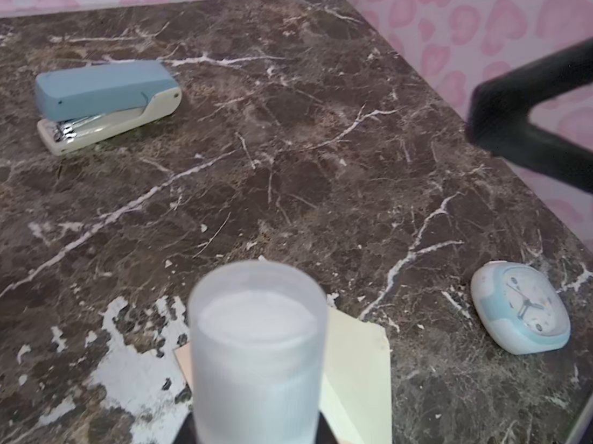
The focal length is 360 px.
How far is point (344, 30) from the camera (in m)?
0.658
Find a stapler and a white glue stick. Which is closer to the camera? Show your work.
Stapler: at (95, 101), depth ≈ 35.2 cm
White glue stick: at (274, 438), depth ≈ 6.3 cm
Comparison: 6.3 < 35.2
Closer: white glue stick
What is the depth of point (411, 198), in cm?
48.2
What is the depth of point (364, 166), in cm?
48.7
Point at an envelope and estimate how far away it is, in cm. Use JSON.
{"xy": [357, 364], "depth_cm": 32.4}
